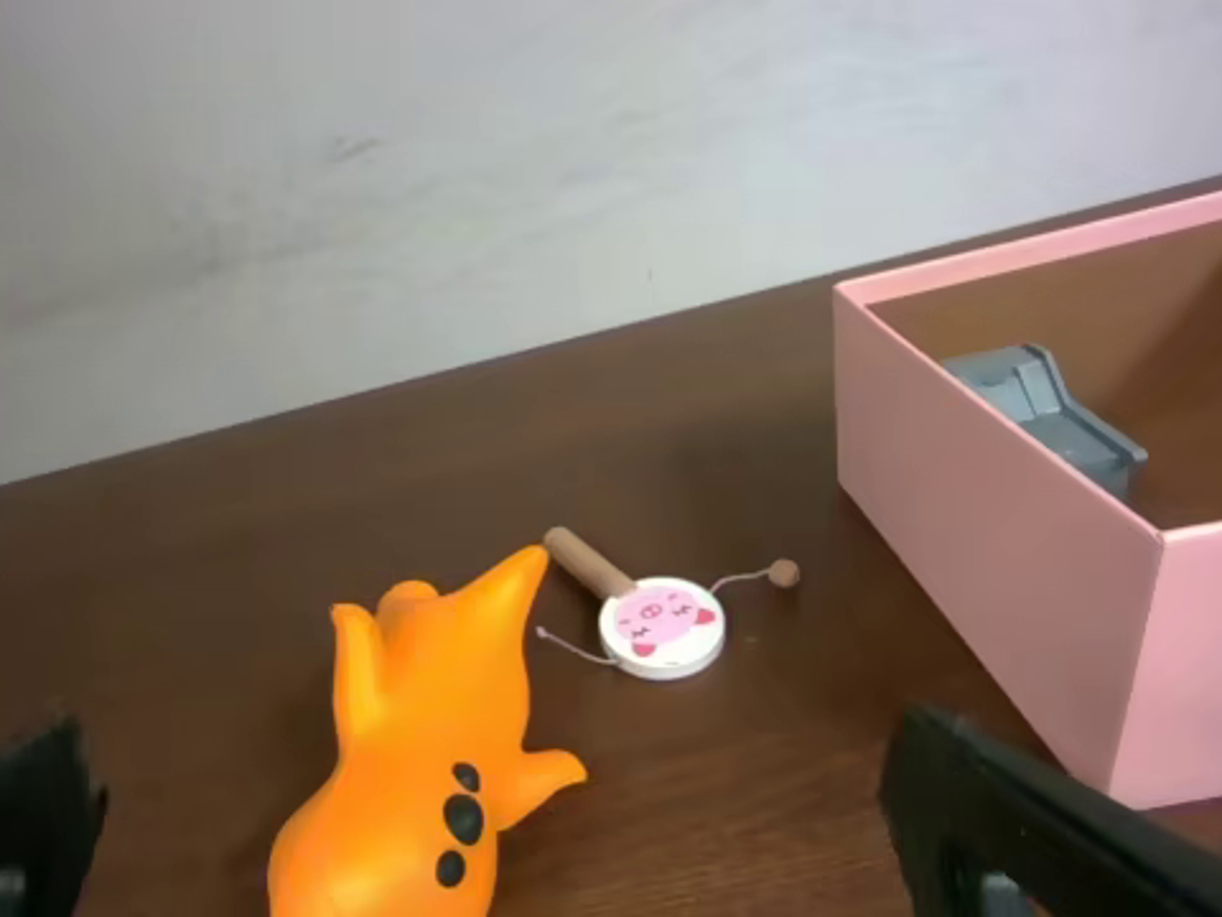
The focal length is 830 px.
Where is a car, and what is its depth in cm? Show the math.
Pixel: (1057, 413)
Opposite edges: (984, 351), (1139, 468)
Size in the image = √((1139 - 984)² + (468 - 351)²) = 194 px
Real size ≈ 6.6 cm
Distance from the camera = focal length × real size / size in the image = 830 × 6.6 / 194 = 28.2 cm
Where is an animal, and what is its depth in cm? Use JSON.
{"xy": [434, 742], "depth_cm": 24.4}
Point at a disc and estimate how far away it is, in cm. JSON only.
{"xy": [663, 627], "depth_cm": 32.7}
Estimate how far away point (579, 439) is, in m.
0.491
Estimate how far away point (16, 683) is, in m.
0.416
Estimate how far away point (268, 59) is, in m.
0.523
